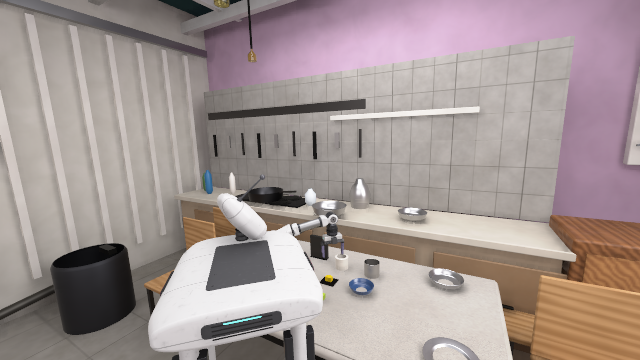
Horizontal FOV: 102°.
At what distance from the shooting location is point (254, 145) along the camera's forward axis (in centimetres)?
348.1

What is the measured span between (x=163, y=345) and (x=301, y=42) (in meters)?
3.523

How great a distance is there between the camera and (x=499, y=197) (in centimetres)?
224.0

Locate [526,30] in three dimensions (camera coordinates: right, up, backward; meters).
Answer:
(1.817, 1.316, -2.305)

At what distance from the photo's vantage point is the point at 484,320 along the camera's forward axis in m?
1.307

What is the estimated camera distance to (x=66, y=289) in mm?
2257

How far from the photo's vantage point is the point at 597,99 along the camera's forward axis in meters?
2.161

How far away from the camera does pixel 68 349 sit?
85.59 inches

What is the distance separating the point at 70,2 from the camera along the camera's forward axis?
2.784 metres

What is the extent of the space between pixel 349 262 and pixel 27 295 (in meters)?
3.286

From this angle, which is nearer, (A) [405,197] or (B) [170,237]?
(A) [405,197]

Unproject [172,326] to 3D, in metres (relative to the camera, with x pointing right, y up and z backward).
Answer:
(-0.327, -0.325, -0.580)

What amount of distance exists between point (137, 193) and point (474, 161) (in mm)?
3962

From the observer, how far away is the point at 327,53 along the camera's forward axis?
10.600ft

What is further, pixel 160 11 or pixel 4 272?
pixel 160 11

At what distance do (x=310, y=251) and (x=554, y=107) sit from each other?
2.170 meters

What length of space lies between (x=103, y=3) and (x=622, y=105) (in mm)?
5220

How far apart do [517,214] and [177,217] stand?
166.34 inches

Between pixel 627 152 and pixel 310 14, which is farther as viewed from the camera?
pixel 310 14

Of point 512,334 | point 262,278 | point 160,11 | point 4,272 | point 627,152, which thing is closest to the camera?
point 262,278

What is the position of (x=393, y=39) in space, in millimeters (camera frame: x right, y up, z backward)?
(797, 1524, -2841)

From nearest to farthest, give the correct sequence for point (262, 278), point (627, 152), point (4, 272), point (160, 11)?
point (262, 278) → point (627, 152) → point (4, 272) → point (160, 11)

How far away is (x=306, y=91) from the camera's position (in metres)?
2.974
